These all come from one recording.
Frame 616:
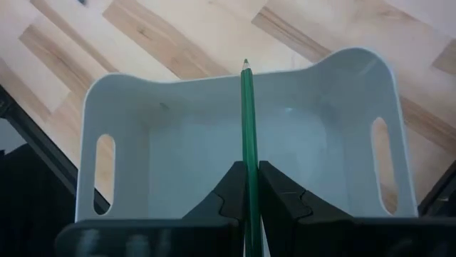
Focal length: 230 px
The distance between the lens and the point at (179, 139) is 22.9 cm.
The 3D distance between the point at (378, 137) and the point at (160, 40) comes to 23.4 cm.
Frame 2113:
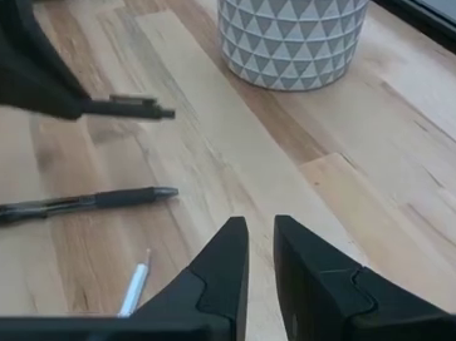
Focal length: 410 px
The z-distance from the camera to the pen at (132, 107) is 25.8 cm.
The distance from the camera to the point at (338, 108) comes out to 35.4 cm.
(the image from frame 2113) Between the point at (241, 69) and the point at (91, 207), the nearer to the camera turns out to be the point at (91, 207).
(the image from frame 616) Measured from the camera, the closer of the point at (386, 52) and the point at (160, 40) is the point at (386, 52).
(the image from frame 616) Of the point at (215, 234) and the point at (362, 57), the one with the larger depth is the point at (362, 57).
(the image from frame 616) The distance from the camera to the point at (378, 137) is 19.7 cm.
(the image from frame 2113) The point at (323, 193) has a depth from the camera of 29.1 cm.
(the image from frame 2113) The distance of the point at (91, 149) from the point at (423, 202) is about 24.9 cm.
